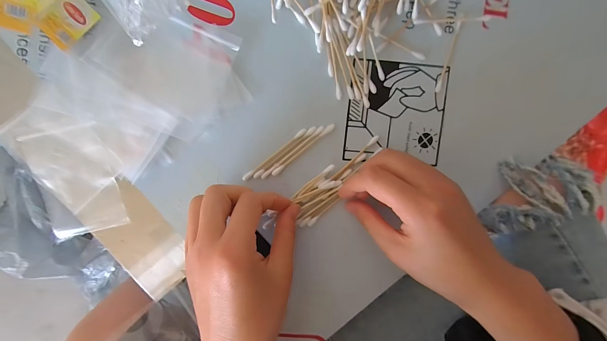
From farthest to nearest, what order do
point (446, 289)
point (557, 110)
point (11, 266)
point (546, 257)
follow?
1. point (11, 266)
2. point (557, 110)
3. point (546, 257)
4. point (446, 289)

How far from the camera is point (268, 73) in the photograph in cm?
23.3

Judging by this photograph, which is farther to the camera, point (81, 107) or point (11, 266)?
point (11, 266)

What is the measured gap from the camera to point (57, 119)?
0.23 m

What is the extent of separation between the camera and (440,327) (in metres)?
0.25

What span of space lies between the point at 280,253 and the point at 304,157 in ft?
0.28

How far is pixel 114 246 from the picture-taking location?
0.790ft

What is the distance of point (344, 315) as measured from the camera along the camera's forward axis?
0.26 meters

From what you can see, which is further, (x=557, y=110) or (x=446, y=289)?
(x=557, y=110)

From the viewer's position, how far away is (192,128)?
229mm

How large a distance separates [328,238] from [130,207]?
0.606 ft

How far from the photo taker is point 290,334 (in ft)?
0.83

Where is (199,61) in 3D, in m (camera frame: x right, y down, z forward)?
(-0.090, -0.094, 0.231)

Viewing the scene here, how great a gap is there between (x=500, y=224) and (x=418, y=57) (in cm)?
16.7

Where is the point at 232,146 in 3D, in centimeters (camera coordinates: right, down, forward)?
(-6.3, -2.1, 23.7)

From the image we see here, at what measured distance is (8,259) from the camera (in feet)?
1.87

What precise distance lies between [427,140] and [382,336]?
8.07 inches

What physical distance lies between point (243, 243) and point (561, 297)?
237 mm

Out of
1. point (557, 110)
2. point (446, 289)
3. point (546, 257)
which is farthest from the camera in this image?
point (557, 110)

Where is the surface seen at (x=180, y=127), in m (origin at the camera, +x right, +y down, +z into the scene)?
(-0.106, -0.037, 0.227)

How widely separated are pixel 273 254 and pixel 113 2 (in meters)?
0.20

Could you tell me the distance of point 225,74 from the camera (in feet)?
0.76

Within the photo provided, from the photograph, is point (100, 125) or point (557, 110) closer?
point (100, 125)
